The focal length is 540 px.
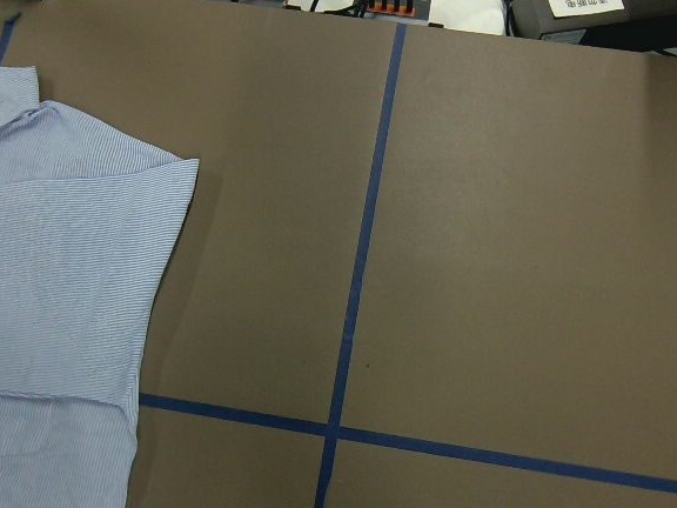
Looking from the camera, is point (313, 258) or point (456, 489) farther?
point (313, 258)

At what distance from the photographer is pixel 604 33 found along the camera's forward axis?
0.593m

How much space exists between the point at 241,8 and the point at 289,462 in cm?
44.2

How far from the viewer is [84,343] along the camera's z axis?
47.1 centimetres

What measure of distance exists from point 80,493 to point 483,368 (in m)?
0.344

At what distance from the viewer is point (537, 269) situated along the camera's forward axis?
47.9 centimetres

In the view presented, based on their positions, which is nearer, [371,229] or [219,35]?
[371,229]

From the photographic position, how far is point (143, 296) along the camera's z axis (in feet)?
1.581

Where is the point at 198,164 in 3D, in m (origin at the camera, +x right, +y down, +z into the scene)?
(-0.131, -0.084, 0.509)

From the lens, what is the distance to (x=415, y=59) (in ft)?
1.758

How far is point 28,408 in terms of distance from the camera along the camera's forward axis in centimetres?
46.2

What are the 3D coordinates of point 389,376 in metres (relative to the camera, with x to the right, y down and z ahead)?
(0.043, 0.104, 0.461)

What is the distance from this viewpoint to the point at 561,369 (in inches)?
17.97

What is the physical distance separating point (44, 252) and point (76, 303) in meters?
0.062

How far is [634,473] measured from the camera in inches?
17.07

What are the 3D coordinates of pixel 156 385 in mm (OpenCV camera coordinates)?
(-154, 111, 467)

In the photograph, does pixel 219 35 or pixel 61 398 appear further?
pixel 219 35

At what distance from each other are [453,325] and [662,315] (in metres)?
0.181

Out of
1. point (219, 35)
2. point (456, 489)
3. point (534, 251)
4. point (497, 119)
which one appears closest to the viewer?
point (456, 489)

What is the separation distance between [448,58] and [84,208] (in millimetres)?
379

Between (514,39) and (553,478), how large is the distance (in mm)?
408

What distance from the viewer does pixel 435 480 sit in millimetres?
439

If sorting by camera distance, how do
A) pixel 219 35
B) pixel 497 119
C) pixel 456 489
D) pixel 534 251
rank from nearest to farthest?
1. pixel 456 489
2. pixel 534 251
3. pixel 497 119
4. pixel 219 35
